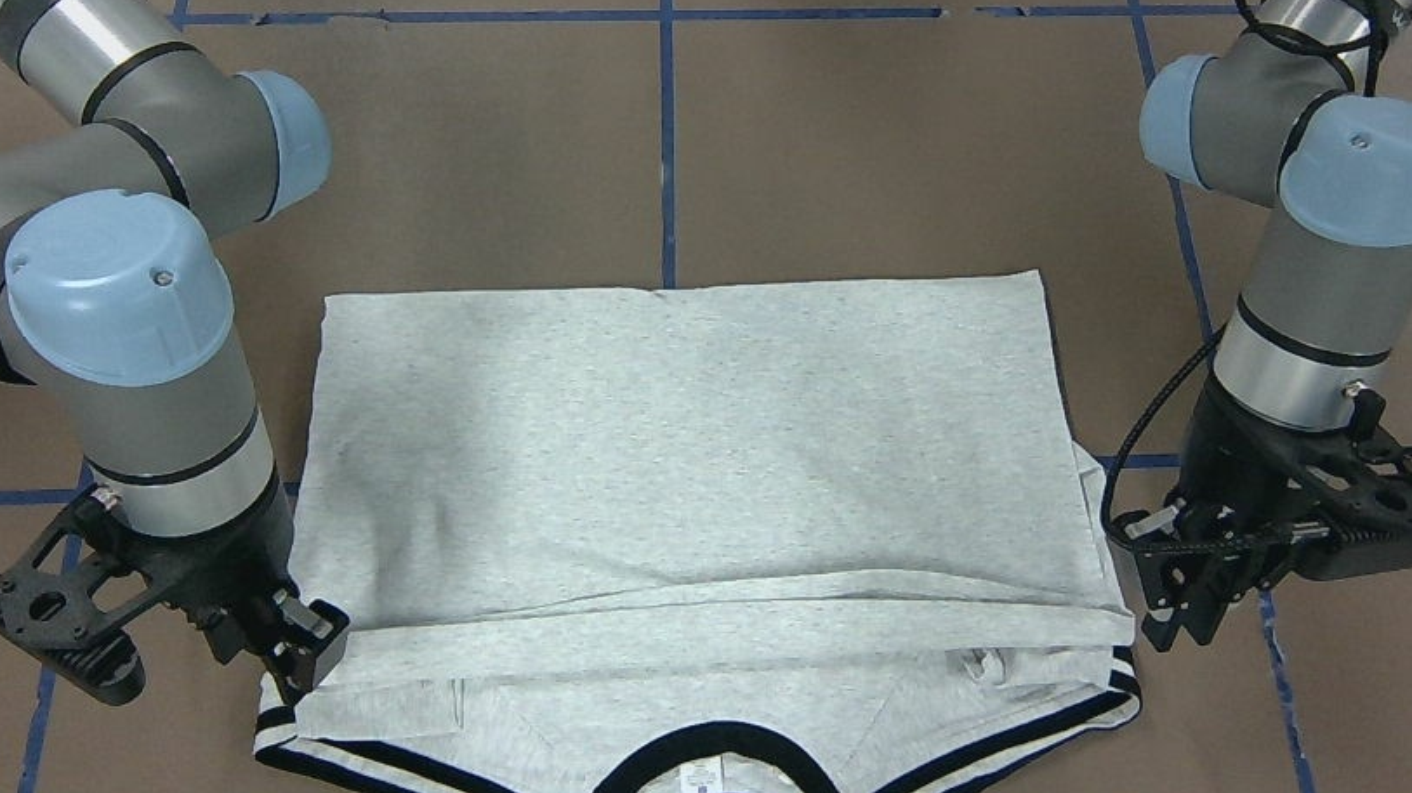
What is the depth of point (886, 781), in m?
0.751
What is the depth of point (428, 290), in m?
0.882
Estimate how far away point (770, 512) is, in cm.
82.1
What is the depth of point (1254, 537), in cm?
65.9
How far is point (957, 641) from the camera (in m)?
0.770
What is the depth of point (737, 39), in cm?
99.2
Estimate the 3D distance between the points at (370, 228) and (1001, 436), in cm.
49.1
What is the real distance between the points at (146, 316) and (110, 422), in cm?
5.9
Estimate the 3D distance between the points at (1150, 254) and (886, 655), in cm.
37.7
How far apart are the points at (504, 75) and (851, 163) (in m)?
0.289
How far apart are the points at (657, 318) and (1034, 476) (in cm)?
28.6
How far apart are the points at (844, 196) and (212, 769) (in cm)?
58.5
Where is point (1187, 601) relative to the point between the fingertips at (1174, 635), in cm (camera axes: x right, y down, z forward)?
-0.5, -2.9, -3.5
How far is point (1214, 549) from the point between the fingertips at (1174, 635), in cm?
9.5
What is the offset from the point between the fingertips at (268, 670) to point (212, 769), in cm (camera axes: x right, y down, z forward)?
-5.1, 7.4, 4.1
